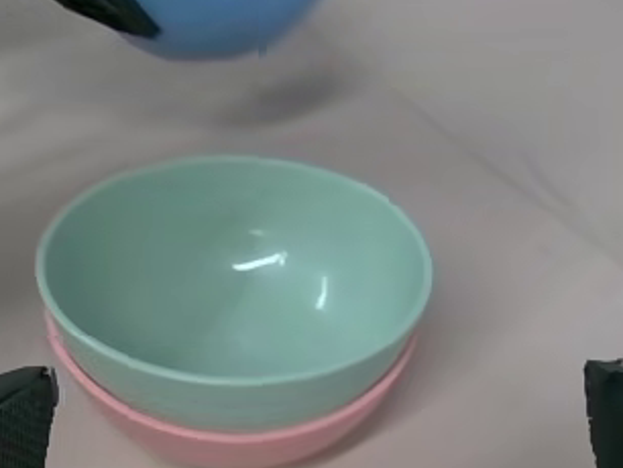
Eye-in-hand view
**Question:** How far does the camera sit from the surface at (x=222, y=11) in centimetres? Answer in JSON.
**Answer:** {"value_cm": 34.7}

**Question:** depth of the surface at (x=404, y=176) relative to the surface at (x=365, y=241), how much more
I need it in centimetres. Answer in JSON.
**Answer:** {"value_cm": 10.5}

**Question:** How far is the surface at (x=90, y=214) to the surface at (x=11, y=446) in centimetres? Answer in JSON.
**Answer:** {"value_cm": 22.7}

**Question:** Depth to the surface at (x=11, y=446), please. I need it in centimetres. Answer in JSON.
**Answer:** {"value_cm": 8.1}

